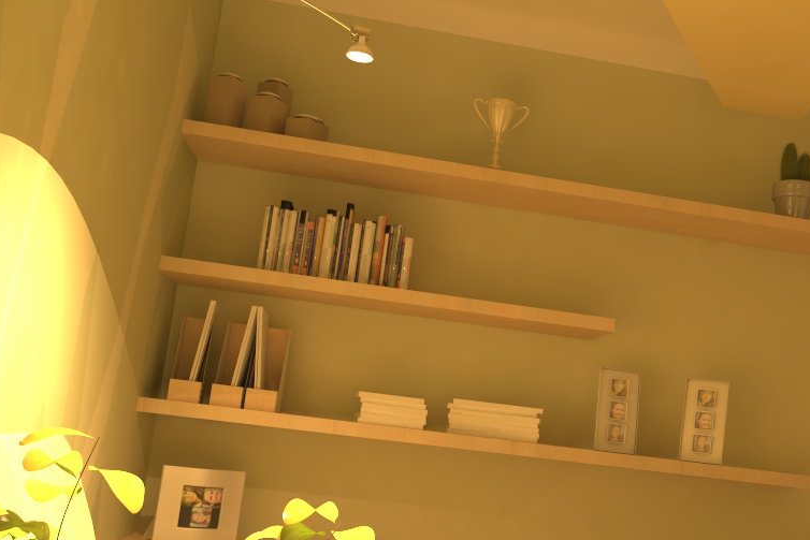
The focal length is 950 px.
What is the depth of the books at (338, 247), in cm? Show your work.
Edge pixels: (340, 215), (335, 279)
True size ≈ 19.6 cm
Apparent size = √((340 − 335)² + (279 − 215)²) = 64 px
Depth = focal length × true size ÷ apparent size = 950 × 19.6 ÷ 64 = 290.9 cm
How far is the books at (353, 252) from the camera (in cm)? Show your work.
Edge pixels: (357, 223), (349, 281)
True size ≈ 18.0 cm
Apparent size = √((357 − 349)² + (281 − 223)²) = 59 px
Depth = focal length × true size ÷ apparent size = 950 × 18.0 ÷ 59 = 289.8 cm
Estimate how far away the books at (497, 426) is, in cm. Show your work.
Edge pixels: (449, 422), (539, 429)
True size ≈ 27.8 cm
Apparent size = √((539 − 449)² + (429 − 422)²) = 90 px
Depth = focal length × true size ÷ apparent size = 950 × 27.8 ÷ 90 = 293.4 cm
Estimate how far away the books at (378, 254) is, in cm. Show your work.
Edge pixels: (383, 215), (373, 284)
True size ≈ 21.7 cm
Apparent size = √((383 − 373)² + (284 − 215)²) = 70 px
Depth = focal length × true size ÷ apparent size = 950 × 21.7 ÷ 70 = 294.5 cm
